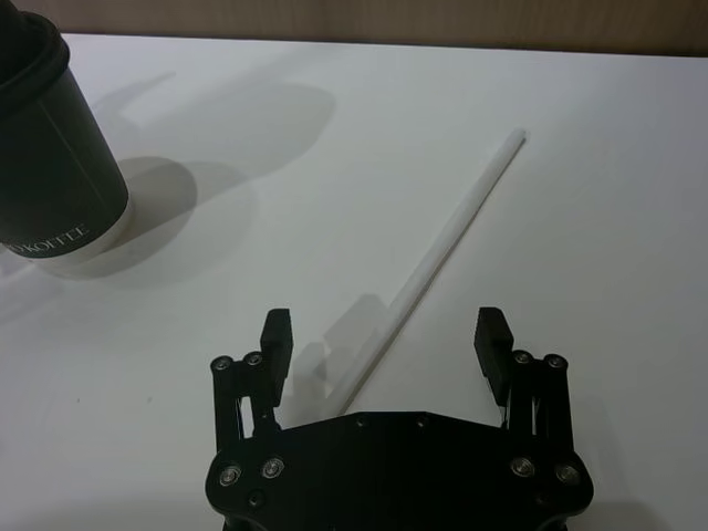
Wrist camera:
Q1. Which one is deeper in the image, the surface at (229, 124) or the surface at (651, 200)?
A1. surface at (229, 124)

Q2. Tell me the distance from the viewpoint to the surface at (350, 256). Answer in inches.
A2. 8.9

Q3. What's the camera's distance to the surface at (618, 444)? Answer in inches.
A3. 6.5

